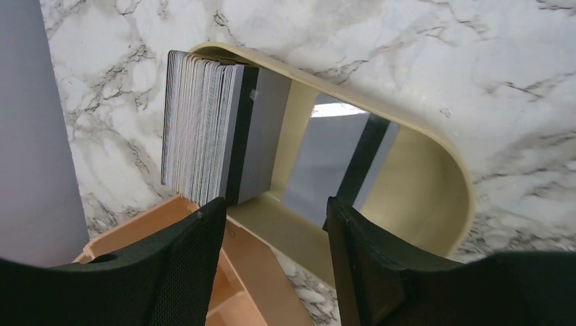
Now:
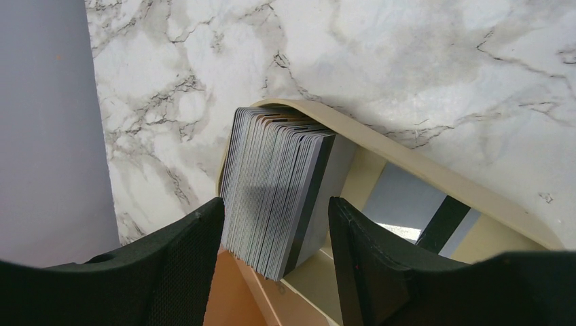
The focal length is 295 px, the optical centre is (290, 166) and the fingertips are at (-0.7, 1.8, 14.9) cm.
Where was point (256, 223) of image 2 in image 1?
[194, 157]
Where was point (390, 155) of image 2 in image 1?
[316, 85]
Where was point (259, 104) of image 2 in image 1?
[193, 50]
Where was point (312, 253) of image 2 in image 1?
[257, 194]
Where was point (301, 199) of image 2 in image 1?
[230, 125]
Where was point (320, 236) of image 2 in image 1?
[262, 175]
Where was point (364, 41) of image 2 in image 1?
out of view
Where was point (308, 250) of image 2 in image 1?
[250, 190]
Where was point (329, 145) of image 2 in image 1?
[254, 74]
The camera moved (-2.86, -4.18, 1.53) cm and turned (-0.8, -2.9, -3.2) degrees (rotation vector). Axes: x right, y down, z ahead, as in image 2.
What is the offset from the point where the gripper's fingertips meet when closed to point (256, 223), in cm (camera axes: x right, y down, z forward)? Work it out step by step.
Same point in image 1: (194, 157)
Lens distortion: small
With the camera's turn undone = (194, 157) rotated by (0.8, 2.9, 3.2) degrees = (211, 148)
Shift in y = 148 - 223 = -75 px
Pixels from centre = 148 - 166 = -18 px
Depth = (focal length * move down - pixels from centre * move ahead) / shift = (295 * (-4.18) - (-18) * 1.53) / (-75) = (-1233.1 - (-27.54)) / (-75) = -1205.56 / (-75) = 16.1 cm
Right of the camera = (x - centre x) * depth / focal length = (256 - 290) * 16.1 / 295 = -1.9 cm
Down from the camera = (y - centre y) * depth / focal length = (223 - 166) * 16.1 / 295 = 3.1 cm
From the fingertips = (right, down, depth) - fingertips = (-1.9, 3.1, 16.1) - (-0.7, 1.8, 14.9) = (-1.2, 1.3, 1.2) cm
Would closing now pinch that exact spot? maybe
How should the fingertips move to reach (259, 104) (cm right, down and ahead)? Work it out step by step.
Same point in image 1: (193, 50)
Lens distortion: small
With the camera's turn undone = (193, 50) rotated by (0.8, 2.9, 3.2) degrees = (215, 42)
Shift in y = 42 - 104 = -62 px
Pixels from centre = 42 - 166 = -124 px
Depth = (focal length * move down - pixels from centre * move ahead) / shift = (295 * (-4.18) - (-124) * 1.53) / (-62) = (-1233.1 - (-189.72)) / (-62) = -1043.38 / (-62) = 16.8 cm
Right of the camera = (x - centre x) * depth / focal length = (259 - 290) * 16.8 / 295 = -1.8 cm
Down from the camera = (y - centre y) * depth / focal length = (104 - 166) * 16.8 / 295 = -3.5 cm
From the fingertips = (right, down, depth) - fingertips = (-1.8, -3.5, 16.8) - (-0.7, 1.8, 14.9) = (-1.1, -5.3, 1.9) cm
Would closing now pinch that exact spot? no
